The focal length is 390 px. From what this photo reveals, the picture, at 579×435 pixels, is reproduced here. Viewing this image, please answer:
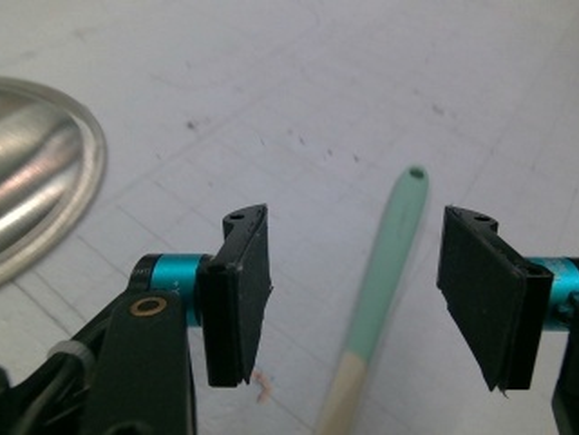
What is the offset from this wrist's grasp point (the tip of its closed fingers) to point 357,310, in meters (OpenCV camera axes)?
(0.009, 0.029, 0.039)

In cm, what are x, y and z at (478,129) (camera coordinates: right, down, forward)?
(11.3, -5.3, 22.7)

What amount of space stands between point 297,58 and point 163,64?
85 millimetres

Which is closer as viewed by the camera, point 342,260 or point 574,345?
point 574,345

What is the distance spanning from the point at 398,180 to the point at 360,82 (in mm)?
88

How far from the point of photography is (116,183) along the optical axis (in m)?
0.186

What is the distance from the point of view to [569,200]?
0.644 feet

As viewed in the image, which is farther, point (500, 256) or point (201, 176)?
point (201, 176)

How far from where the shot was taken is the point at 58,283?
15.4 cm

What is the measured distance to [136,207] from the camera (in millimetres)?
178

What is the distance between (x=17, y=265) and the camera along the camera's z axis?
156 mm

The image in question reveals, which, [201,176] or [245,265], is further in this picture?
[201,176]

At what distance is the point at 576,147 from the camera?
8.79 inches

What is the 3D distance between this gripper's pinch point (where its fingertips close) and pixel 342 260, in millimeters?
56

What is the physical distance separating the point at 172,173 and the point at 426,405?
147 millimetres

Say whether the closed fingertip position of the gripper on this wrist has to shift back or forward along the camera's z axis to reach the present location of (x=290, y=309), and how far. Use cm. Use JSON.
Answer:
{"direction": "forward", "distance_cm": 3.9}

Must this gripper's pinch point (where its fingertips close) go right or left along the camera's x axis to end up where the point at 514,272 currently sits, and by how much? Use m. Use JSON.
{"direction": "right", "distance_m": 0.023}

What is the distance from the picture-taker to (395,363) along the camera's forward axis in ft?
0.461

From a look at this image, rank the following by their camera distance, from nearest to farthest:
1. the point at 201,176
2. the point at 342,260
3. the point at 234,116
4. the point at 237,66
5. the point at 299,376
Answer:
1. the point at 299,376
2. the point at 342,260
3. the point at 201,176
4. the point at 234,116
5. the point at 237,66

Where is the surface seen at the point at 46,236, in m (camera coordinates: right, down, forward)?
(-0.097, 0.008, 0.164)

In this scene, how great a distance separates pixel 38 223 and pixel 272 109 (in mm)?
128

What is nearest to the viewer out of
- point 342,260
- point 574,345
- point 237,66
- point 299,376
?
point 574,345

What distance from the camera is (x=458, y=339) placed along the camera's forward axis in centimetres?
14.7

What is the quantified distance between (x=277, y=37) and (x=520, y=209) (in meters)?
0.195

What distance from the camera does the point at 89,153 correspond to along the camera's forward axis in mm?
193

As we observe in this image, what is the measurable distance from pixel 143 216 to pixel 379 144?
0.412 feet

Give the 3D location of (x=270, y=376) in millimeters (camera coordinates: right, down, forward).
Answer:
(-6, 55, 136)
